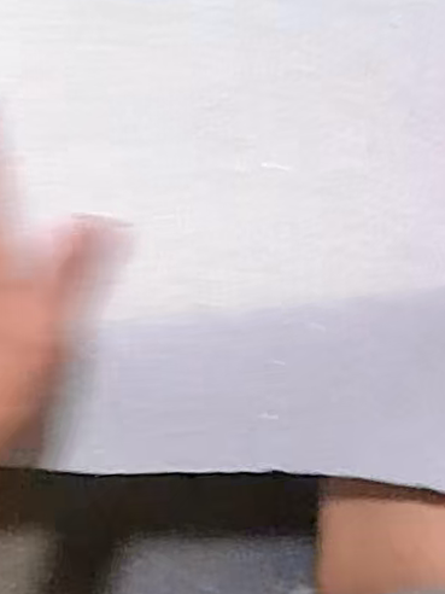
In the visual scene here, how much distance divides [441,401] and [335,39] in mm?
180

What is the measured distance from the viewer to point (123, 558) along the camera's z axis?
0.76 m

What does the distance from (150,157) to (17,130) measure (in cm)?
6.1

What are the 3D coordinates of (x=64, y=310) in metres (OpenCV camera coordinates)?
(-0.073, 0.007, 0.360)

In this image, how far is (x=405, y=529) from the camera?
1.526 ft

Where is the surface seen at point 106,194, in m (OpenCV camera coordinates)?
(-0.054, -0.046, 0.369)

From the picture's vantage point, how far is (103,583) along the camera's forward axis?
0.76m

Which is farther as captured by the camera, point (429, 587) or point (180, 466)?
point (429, 587)

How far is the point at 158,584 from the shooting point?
2.479ft

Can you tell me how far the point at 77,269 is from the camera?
1.182 feet

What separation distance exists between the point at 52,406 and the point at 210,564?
46.2 cm

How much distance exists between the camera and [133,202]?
1.221 ft

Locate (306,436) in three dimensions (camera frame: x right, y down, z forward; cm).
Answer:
(4.3, 7.3, 41.1)

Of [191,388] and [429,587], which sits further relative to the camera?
[429,587]

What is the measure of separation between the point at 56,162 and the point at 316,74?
123mm

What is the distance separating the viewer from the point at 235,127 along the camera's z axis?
37.7 cm

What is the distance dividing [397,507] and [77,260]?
0.812ft

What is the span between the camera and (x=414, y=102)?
37.3 centimetres

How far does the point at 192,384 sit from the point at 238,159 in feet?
0.36

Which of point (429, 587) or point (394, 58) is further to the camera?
point (429, 587)

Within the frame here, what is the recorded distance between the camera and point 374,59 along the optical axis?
371 mm
